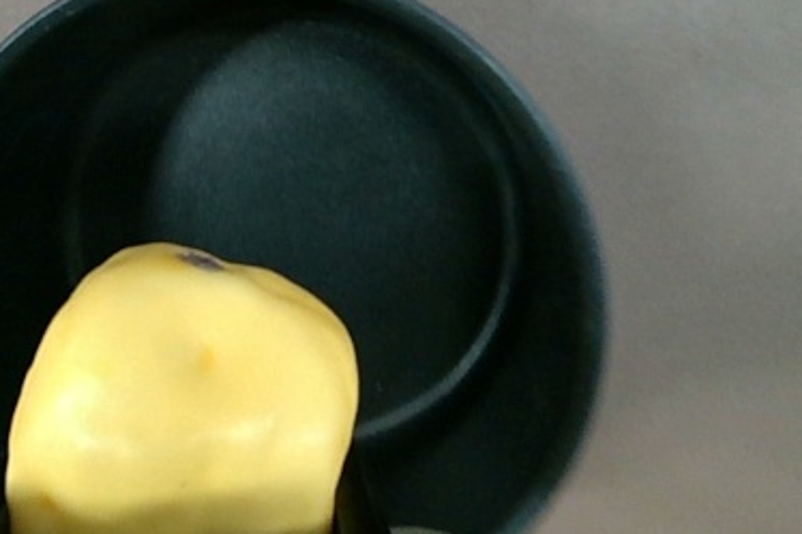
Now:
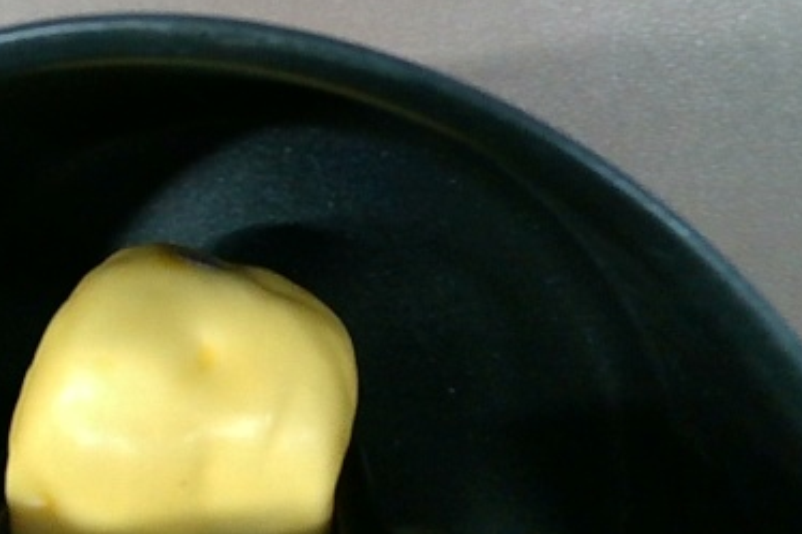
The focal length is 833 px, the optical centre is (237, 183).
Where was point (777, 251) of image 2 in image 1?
[610, 86]
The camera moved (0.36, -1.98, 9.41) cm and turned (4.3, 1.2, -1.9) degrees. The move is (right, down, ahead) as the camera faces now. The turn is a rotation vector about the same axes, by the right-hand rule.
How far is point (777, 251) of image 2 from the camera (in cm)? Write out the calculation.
In image 1: (610, 86)
Lens distortion: small
Without the rotation = (610, 86) rotated by (-4.3, -1.2, 1.9) degrees = (589, 161)
Shift in x = 589 - 777 = -188 px
Pixels from centre = 589 - 237 = 352 px
Depth = (focal length * move right - pixels from centre * move ahead) / shift = (833 * 0.36 - 352 * 9.41) / (-188) = (299.88 - 3312.32) / (-188) = -3012.44 / (-188) = 16.0 cm
